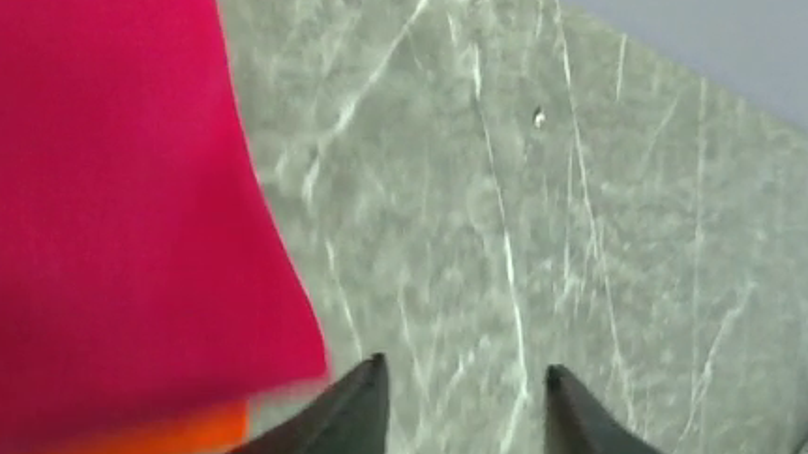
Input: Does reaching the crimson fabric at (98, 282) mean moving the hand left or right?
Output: left
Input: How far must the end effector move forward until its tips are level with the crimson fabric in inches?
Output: approx. 2.0 inches
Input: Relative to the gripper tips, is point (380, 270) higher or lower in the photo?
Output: higher
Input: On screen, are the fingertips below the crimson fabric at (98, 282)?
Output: yes
